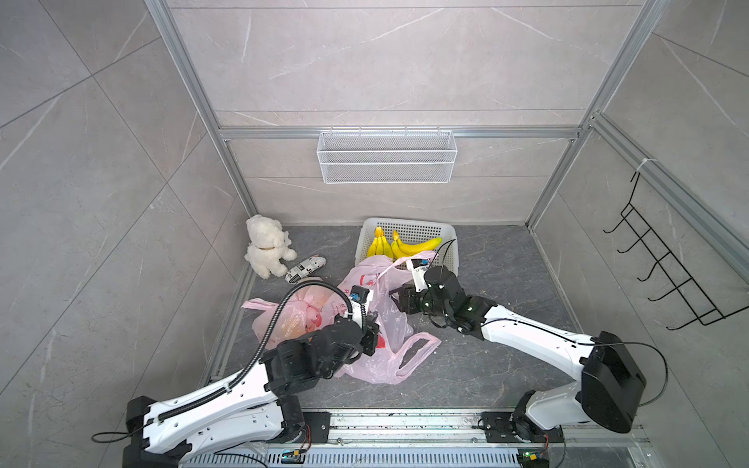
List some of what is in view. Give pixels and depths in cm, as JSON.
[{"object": "white teddy bear", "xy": [268, 252], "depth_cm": 99.4}]
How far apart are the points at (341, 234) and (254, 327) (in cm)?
50.1
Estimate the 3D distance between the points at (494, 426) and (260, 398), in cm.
61.8
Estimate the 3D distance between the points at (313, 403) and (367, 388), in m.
0.153
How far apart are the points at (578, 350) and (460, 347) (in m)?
0.470
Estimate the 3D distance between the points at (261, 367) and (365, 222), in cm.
70.9
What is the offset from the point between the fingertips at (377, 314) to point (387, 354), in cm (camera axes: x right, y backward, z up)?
2.6, -3.1, -11.0
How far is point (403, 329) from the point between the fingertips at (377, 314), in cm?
13.0
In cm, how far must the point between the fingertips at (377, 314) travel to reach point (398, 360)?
13.4
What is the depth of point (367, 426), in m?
0.768
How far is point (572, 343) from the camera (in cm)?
46.4
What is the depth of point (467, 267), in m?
1.092
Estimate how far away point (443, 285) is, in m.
0.610
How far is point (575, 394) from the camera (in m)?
0.506
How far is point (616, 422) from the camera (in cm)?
42.7
